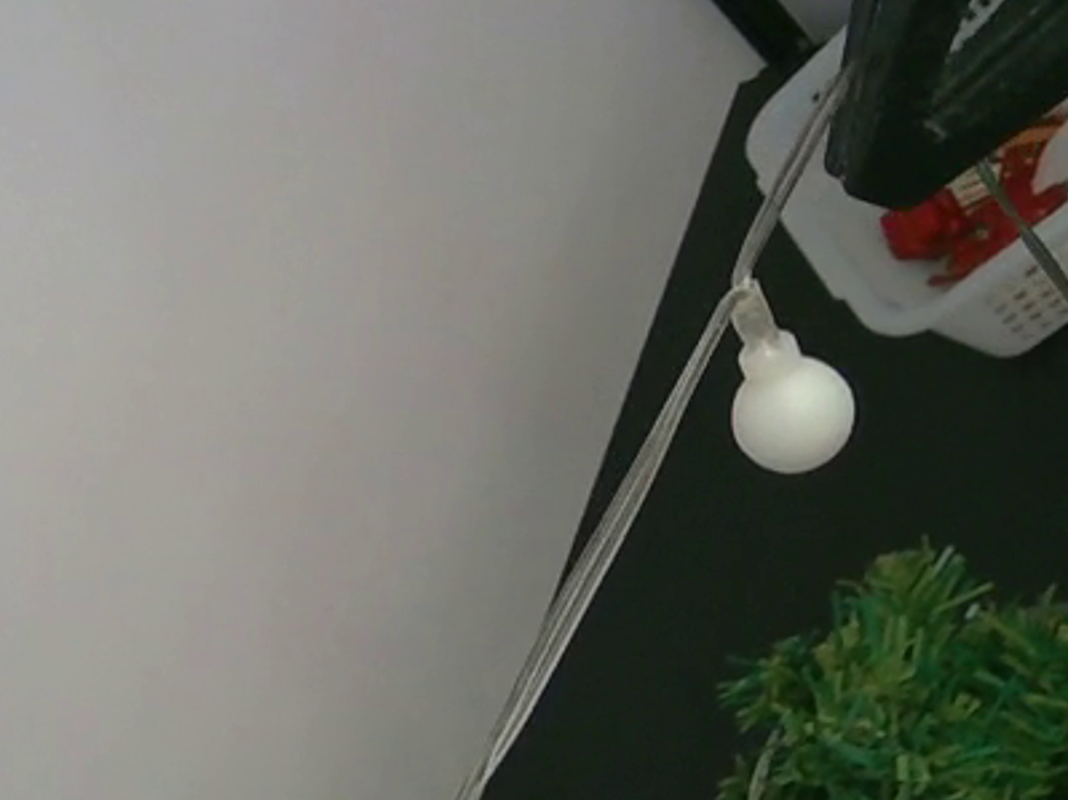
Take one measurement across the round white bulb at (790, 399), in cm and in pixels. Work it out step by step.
Real size ≈ 1.5 cm
Edges: (748, 453), (820, 363)
Size in the image = sqrt((820 - 748)^2 + (453 - 363)^2) = 115 px
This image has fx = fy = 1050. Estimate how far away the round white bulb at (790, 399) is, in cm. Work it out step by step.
Depth = focal length * real size / size in the image = 1050 * 1.5 / 115 = 13.7 cm
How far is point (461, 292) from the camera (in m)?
0.768
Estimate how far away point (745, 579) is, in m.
0.679
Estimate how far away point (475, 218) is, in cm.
77.4
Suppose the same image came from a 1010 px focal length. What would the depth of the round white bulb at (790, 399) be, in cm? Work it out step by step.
Depth = focal length * real size / size in the image = 1010 * 1.5 / 115 = 13.2 cm
